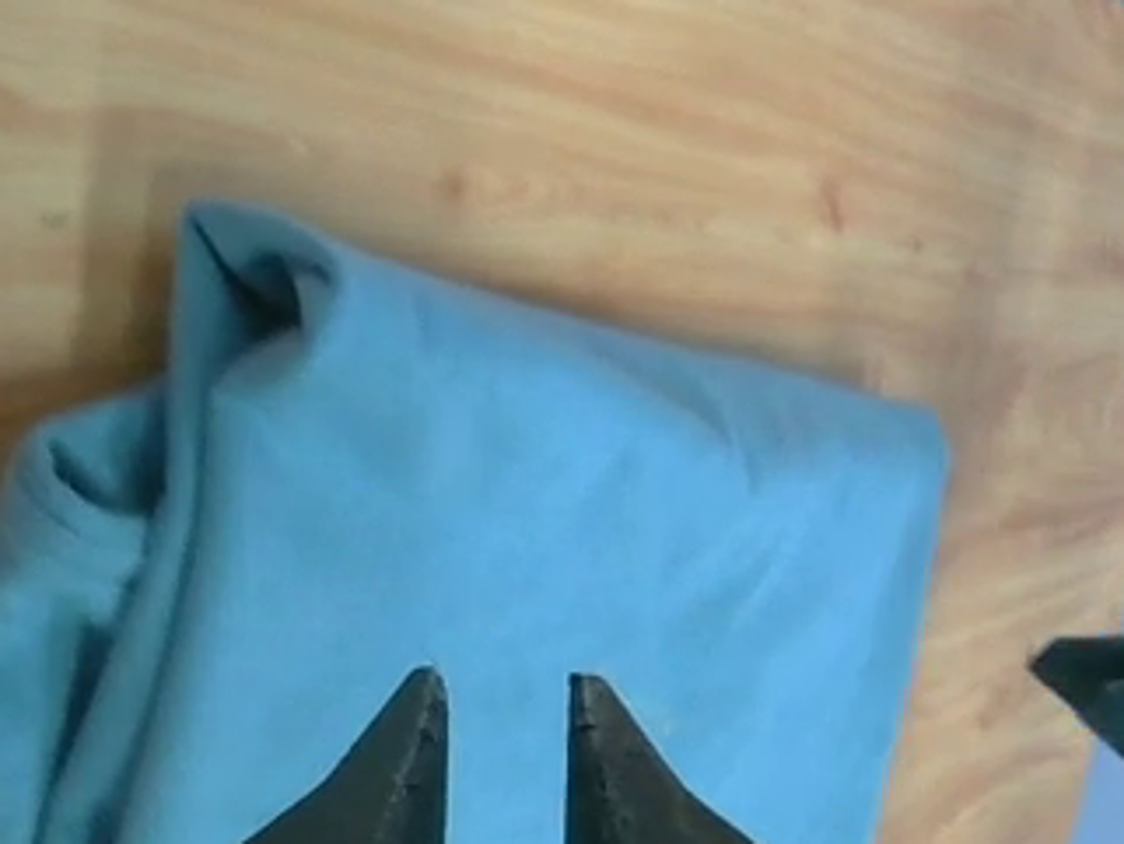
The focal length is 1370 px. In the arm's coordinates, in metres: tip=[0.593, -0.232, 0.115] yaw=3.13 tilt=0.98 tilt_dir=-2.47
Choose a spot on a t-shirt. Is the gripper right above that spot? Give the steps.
T-shirt: at (526, 551)
Where the gripper would land: (110, 564)
Offset right in the picture ≈ 0.083 m
Offset up in the picture ≈ -0.018 m
Picture right, in the arm's axes = (cos(yaw), sin(yaw)) = (cos(3.13), sin(3.13)) = (-1.000, 0.012)
Picture up, in the arm's axes = (-sin(yaw), cos(yaw)) = (-0.012, -1.000)
Move = offset right * picture right + offset up * picture up = 0.083 * (-1.000, 0.012) + (-0.018) * (-0.012, -1.000) = (-0.083, 0.019) m
Target = tip + move = (0.593, -0.232) + (-0.083, 0.019) = (0.510, -0.213) m
Distance to move = sqrt((-0.083)^2 + 0.019^2) = 0.085 m
Lined up (within 0.02 m)? 0.085 >= 0.02, so no
